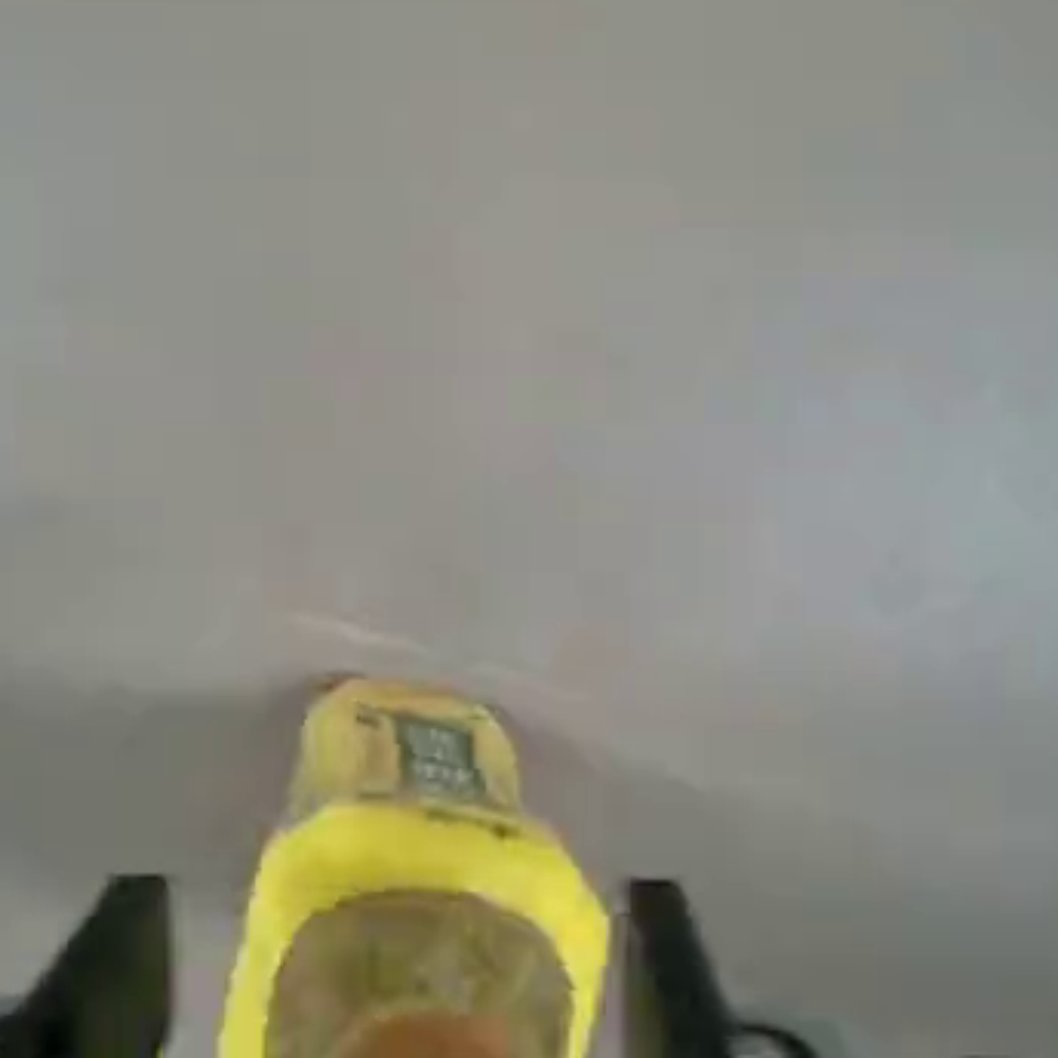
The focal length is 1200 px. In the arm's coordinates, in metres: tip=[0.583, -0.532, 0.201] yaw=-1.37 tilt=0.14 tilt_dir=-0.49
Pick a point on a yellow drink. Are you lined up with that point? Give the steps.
Yellow drink: pixel (410, 905)
Going straight down, the gripper lands at: (398, 897)
Error right in the image ≈ 0.002 m
Error up in the image ≈ -0.001 m
Image right, in the arm's axes = (cos(yaw), sin(yaw)) = (cos(-1.37), sin(-1.37)) = (0.199, -0.980)
Image up, in the arm's axes = (-sin(yaw), cos(yaw)) = (0.980, 0.199)
Move = error right * image right + error up * image up = 0.002 * (0.199, -0.980) + (-0.001) * (0.980, 0.199) = (-0.001, -0.002) m
Target = tip + move = (0.583, -0.532) + (-0.001, -0.002) = (0.582, -0.534) m
Distance to move = sqrt((-0.001)^2 + (-0.002)^2) = 0.002 m
Lined up (within 0.02 m)? 0.002 < 0.02, so yes
